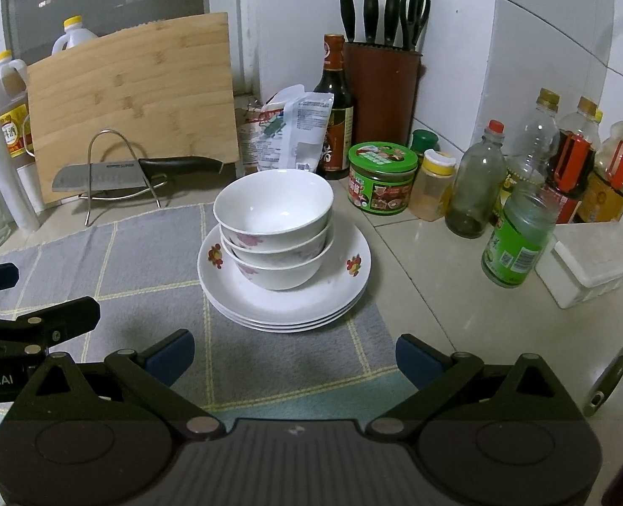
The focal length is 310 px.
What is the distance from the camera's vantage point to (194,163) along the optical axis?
0.415 meters

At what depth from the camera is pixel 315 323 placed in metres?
0.266

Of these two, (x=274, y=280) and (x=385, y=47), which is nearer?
(x=274, y=280)

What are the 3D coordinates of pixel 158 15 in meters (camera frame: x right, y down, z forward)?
(-0.283, -0.458, 0.414)

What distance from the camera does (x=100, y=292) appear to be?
31.8 centimetres

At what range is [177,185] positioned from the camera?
50.8 cm

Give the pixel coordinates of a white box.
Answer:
[593,259]

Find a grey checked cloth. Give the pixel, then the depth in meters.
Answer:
[147,268], 0.354 meters

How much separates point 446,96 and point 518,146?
0.455 feet

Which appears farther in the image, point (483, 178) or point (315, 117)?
point (315, 117)

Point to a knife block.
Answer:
(381, 87)

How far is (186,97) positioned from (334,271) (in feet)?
1.079

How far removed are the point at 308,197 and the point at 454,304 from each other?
0.199 meters

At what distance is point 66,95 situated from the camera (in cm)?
31.9

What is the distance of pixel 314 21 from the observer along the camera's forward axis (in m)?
0.435

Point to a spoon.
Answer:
[611, 377]

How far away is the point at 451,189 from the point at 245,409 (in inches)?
15.16

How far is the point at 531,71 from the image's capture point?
0.333 meters

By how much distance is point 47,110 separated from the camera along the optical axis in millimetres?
314

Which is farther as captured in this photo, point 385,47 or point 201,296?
point 385,47

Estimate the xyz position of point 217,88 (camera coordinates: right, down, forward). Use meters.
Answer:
(-0.136, -0.245, 0.403)
